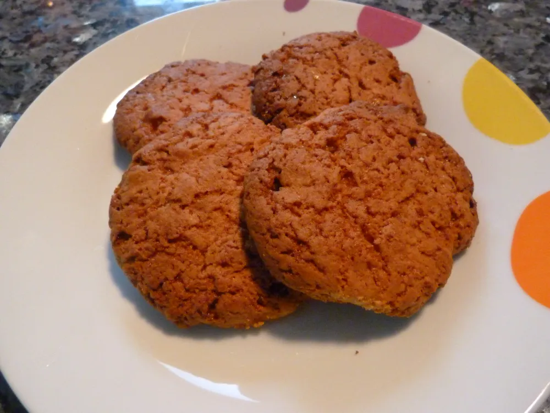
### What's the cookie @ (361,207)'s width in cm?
Roughly 8.4 centimeters.

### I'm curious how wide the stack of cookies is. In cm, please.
13.4 centimeters, roughly.

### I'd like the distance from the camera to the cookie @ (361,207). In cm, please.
Maybe 24.1 centimeters.

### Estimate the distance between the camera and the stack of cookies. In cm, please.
Estimated at 24.0 centimeters.

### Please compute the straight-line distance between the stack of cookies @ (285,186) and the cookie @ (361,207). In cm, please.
It comes to 2.8 centimeters.

